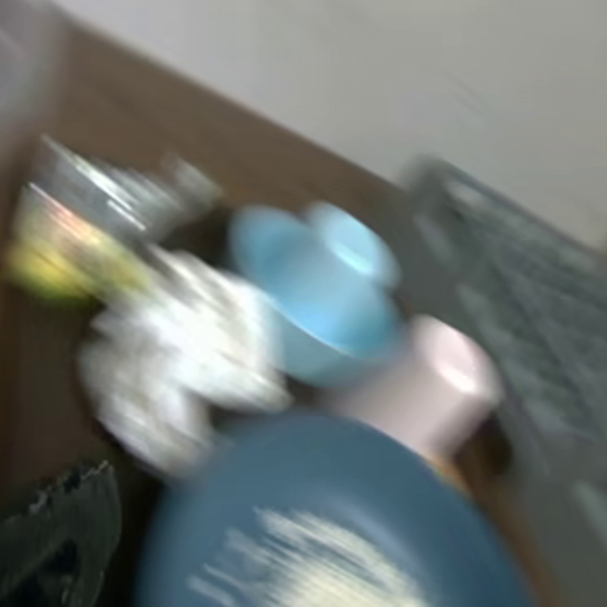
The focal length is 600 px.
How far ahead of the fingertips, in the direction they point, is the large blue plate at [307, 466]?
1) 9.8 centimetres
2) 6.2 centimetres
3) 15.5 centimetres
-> 3)
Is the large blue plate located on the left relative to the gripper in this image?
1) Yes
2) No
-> 1)
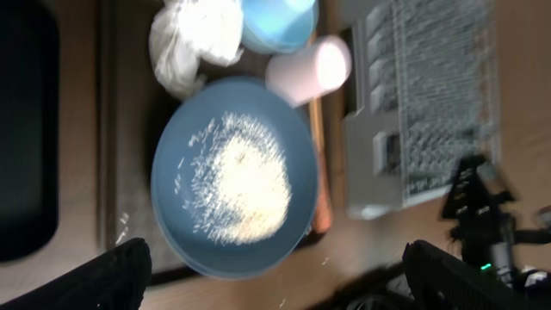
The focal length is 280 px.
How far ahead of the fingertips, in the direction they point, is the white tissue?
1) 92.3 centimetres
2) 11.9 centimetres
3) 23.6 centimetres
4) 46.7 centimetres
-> 3)
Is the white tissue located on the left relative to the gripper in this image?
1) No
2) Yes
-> 2)
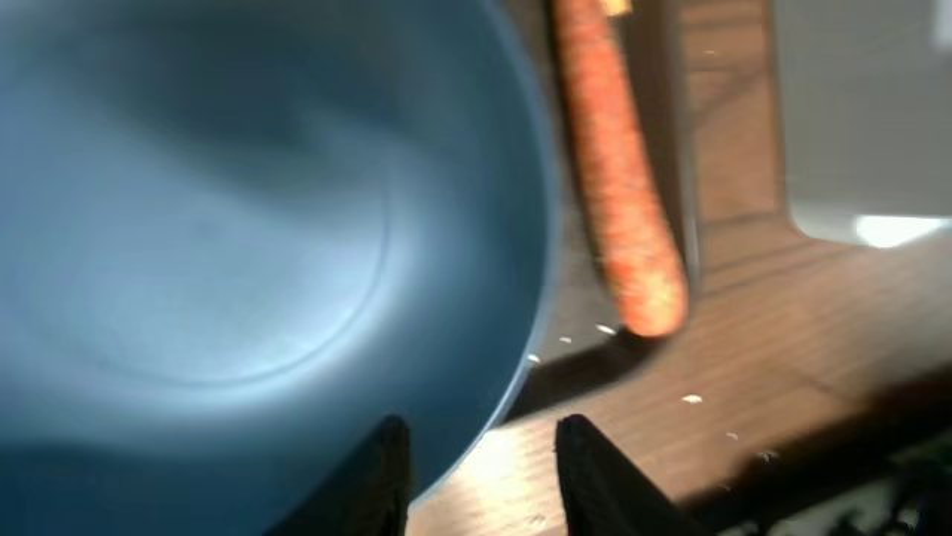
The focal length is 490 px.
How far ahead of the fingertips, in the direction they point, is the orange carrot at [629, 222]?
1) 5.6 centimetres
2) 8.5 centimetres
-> 2)
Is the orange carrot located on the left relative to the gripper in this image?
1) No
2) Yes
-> 1)
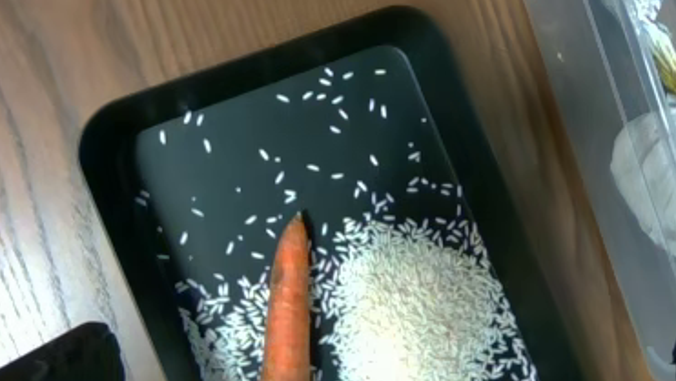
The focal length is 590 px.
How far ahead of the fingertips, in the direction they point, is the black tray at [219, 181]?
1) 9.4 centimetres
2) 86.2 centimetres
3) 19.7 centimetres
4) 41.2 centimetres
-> 3)
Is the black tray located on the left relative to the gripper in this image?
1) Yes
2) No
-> 1)
